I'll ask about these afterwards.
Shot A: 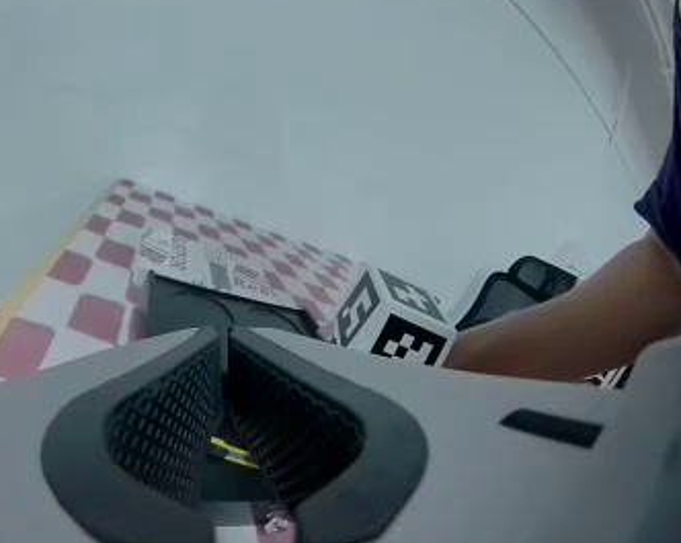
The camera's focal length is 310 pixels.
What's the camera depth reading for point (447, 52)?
106.1 cm.
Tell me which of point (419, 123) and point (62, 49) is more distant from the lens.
I'd go with point (419, 123).
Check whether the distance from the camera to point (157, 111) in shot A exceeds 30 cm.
yes
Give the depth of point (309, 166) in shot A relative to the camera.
Around 102.8 cm.
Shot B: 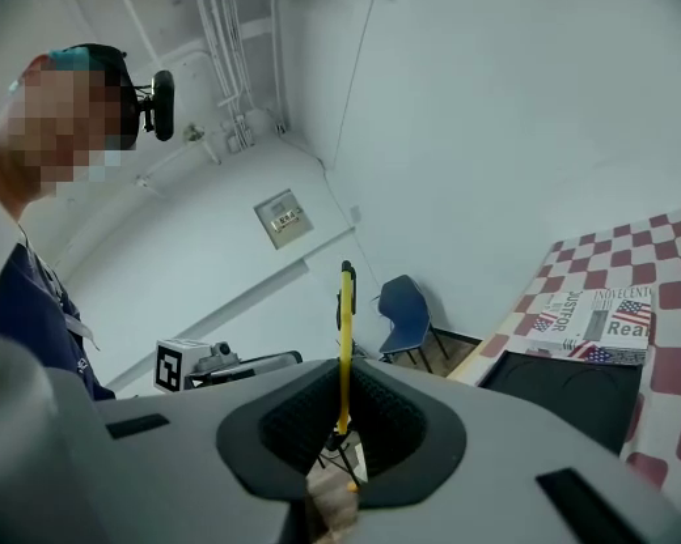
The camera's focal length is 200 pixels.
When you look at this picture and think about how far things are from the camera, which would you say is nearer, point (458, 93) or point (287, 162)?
Point (458, 93).
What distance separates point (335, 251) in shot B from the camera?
Estimated at 212.4 cm.
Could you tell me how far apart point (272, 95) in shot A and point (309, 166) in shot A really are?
My estimate is 27.9 cm.
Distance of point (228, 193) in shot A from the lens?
Point (228, 193) in shot A sits about 95.0 cm away.
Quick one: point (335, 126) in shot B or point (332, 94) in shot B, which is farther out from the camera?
That would be point (335, 126) in shot B.
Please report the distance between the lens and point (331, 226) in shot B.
That's 212.2 cm.
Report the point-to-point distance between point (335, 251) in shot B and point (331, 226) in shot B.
Roughly 27.8 cm.
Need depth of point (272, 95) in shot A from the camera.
Approximately 85.0 cm.
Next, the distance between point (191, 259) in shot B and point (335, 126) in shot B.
~195.9 cm
